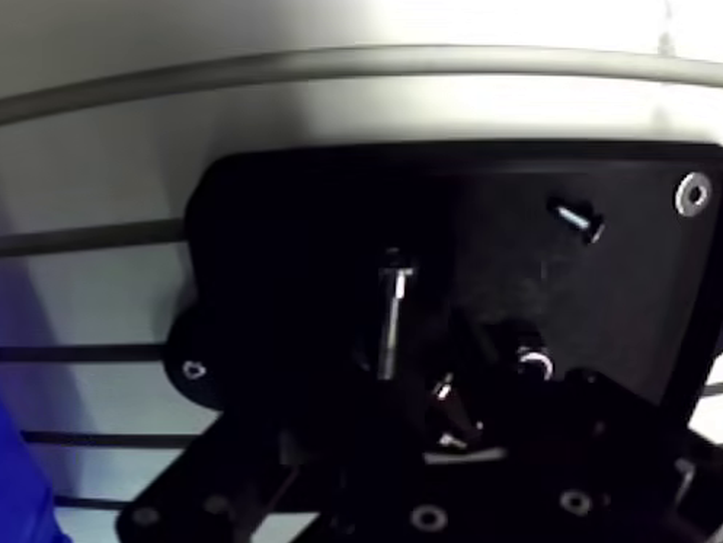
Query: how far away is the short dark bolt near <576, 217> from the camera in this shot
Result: ~173 mm
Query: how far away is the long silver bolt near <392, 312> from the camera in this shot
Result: ~179 mm
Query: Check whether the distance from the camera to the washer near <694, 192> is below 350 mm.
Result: Yes
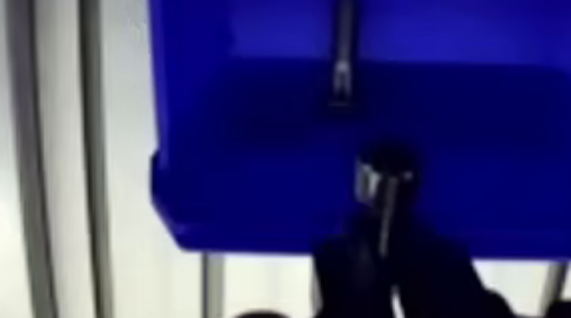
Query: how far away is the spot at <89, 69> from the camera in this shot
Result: ~303 mm
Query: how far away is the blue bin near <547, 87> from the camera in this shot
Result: ~283 mm
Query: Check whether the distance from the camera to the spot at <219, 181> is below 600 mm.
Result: Yes
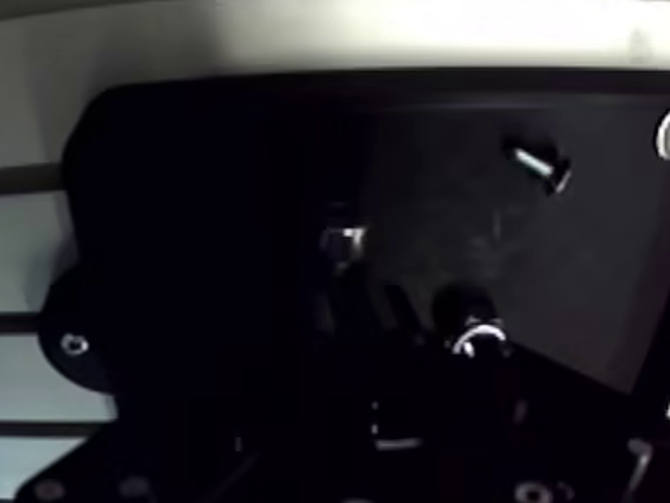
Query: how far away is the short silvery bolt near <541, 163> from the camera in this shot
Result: ~174 mm
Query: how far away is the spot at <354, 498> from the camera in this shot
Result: ~87 mm
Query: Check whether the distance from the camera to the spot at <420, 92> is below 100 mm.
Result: No
